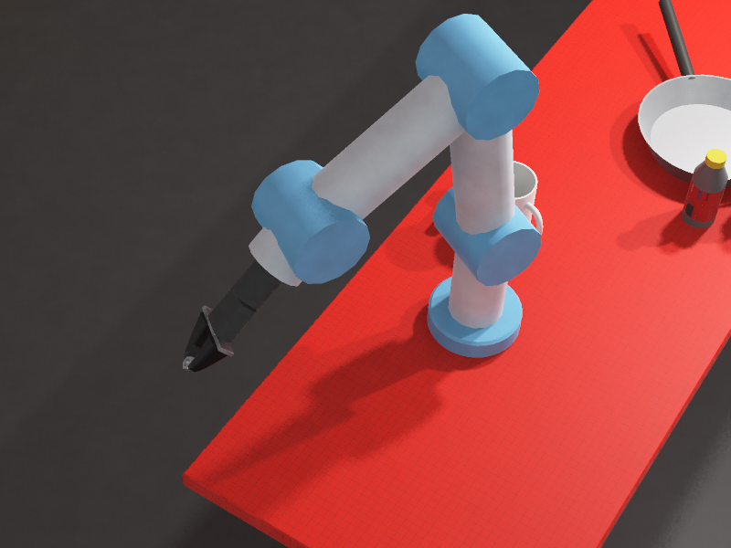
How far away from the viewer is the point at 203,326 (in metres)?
1.804

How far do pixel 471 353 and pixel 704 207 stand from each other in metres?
0.447

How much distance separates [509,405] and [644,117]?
0.607 m

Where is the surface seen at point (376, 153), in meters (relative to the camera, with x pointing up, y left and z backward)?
(0.140, -0.012, -1.694)

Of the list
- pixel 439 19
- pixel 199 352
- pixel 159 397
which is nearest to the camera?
pixel 199 352

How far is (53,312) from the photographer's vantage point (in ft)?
9.782

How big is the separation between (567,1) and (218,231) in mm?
1161

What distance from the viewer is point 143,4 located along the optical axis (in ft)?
11.895

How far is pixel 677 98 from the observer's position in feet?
7.869

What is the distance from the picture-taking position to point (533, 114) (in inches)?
93.92

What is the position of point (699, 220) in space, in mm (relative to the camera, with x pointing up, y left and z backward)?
(82, -509, -2220)

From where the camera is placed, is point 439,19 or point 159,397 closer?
point 159,397

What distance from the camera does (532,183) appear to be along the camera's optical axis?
216.4 centimetres

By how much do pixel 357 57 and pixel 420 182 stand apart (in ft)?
1.442

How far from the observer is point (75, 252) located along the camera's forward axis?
10.135 ft

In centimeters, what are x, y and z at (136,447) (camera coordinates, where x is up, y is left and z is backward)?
(-33.0, 43.7, -277.7)

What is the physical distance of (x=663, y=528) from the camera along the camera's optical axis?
270.1cm

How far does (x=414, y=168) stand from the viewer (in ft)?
5.607

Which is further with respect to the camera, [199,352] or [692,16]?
[692,16]

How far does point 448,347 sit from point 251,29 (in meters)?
1.723

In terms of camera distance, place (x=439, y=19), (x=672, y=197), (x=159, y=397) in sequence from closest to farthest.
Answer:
(x=672, y=197) → (x=159, y=397) → (x=439, y=19)

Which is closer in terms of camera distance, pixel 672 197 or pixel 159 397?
pixel 672 197

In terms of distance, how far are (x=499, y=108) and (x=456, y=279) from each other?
1.236 ft
